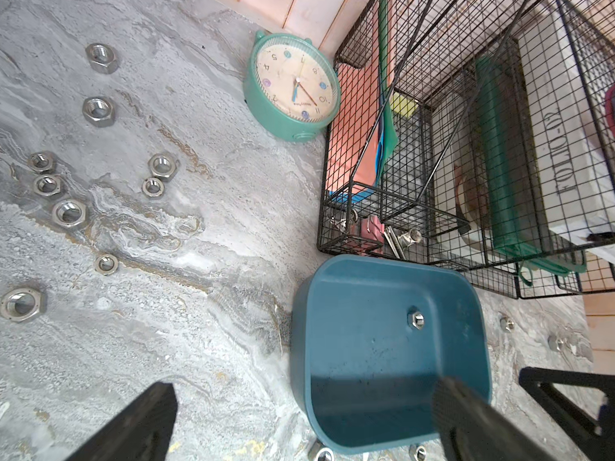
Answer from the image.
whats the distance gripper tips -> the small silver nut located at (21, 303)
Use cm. 25.3
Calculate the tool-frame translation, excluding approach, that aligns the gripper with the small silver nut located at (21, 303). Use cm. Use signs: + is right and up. -22.3, -5.5
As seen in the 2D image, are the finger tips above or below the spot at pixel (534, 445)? above
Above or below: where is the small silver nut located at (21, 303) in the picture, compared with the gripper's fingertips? above
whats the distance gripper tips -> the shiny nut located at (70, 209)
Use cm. 26.5
